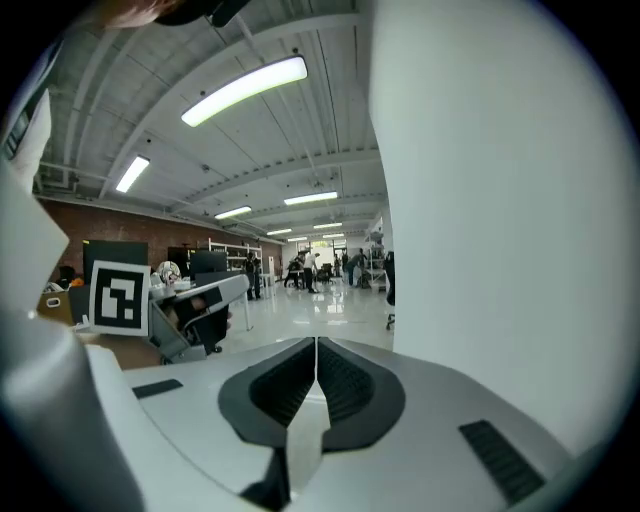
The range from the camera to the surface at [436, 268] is 0.5 meters.
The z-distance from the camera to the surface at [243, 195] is 3.7 meters.
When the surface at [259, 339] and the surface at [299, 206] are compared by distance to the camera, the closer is the surface at [259, 339].
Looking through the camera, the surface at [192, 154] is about 1.8 meters away.
